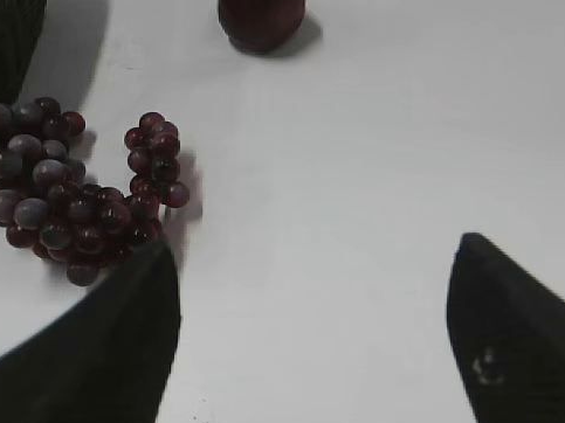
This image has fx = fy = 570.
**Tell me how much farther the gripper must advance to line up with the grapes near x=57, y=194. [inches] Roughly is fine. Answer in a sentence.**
The forward distance from the fingertips along the gripper's pointing direction to the grapes near x=57, y=194 is 8 in.

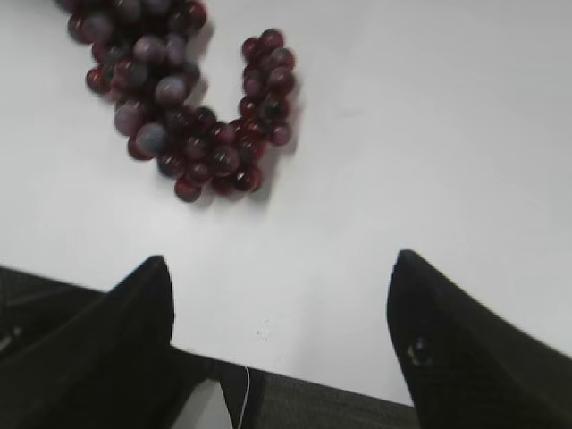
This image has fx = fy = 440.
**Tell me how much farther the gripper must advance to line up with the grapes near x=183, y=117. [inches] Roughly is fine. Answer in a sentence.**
The forward distance from the fingertips along the gripper's pointing direction to the grapes near x=183, y=117 is 6 in.

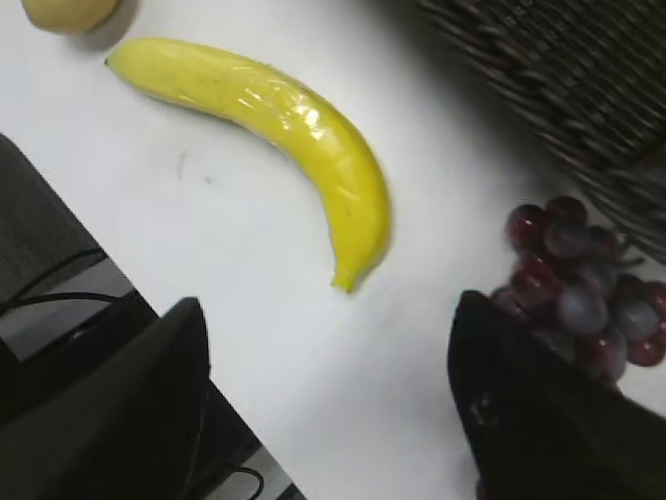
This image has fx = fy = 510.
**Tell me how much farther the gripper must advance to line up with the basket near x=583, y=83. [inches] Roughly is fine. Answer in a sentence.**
The forward distance from the fingertips along the gripper's pointing direction to the basket near x=583, y=83 is 6 in.

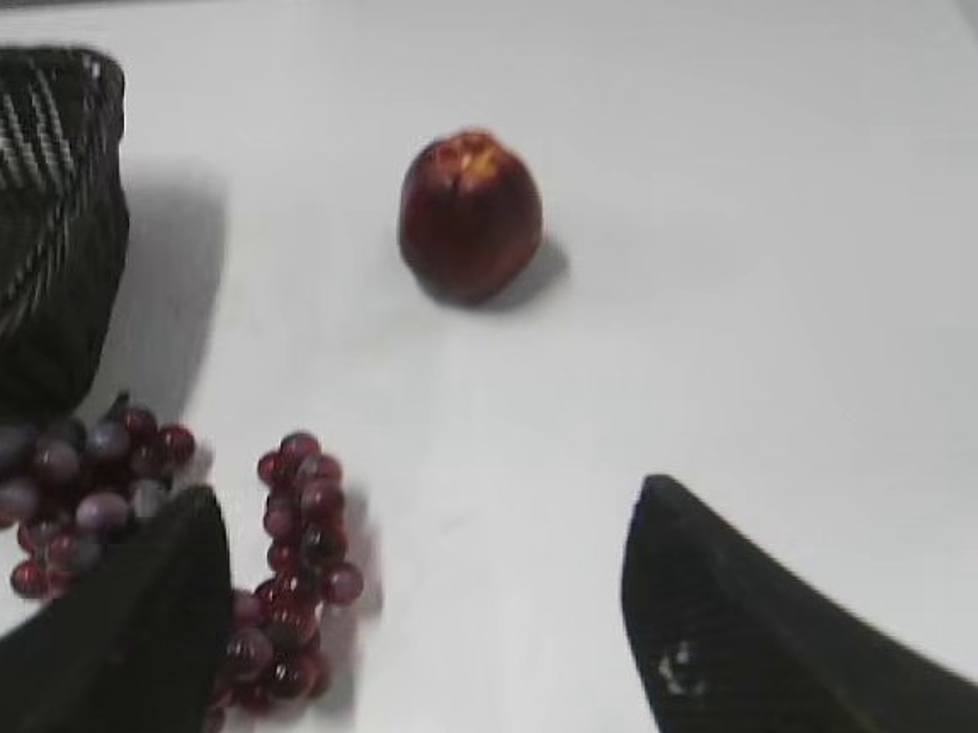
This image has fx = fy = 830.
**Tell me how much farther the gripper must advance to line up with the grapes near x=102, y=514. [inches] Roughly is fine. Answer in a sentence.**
The forward distance from the fingertips along the gripper's pointing direction to the grapes near x=102, y=514 is 7 in.

